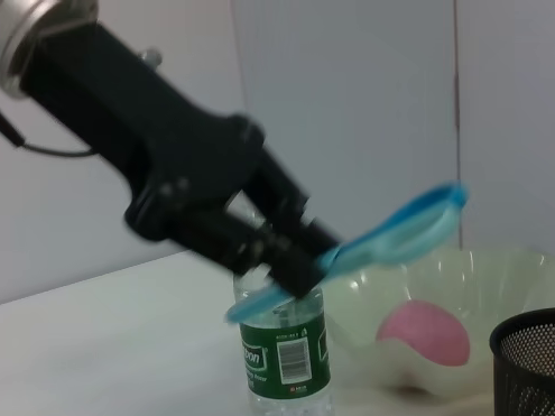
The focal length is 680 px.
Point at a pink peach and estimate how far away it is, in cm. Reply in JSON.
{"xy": [424, 334], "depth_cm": 47.7}
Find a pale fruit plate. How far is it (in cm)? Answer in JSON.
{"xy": [502, 286], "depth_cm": 57.5}
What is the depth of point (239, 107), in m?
0.944
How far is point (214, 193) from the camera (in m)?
0.315
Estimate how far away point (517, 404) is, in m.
0.318
